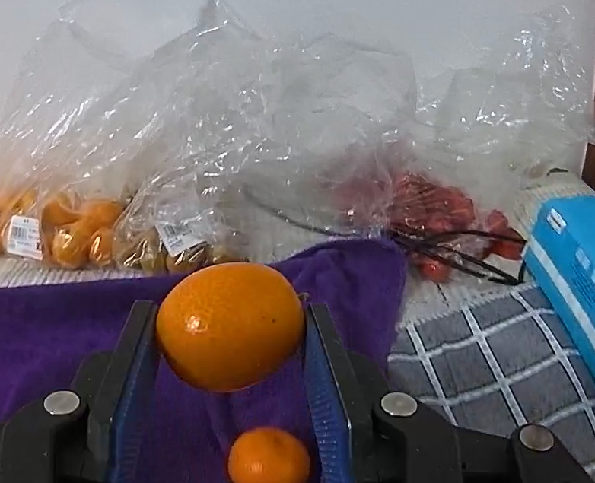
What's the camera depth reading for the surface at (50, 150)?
Approx. 377 millimeters.
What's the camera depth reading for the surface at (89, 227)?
Approx. 385 millimeters.
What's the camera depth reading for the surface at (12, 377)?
Approx. 279 millimeters.
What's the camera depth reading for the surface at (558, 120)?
Approx. 361 millimeters.
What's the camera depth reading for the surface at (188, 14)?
Approx. 389 millimeters.
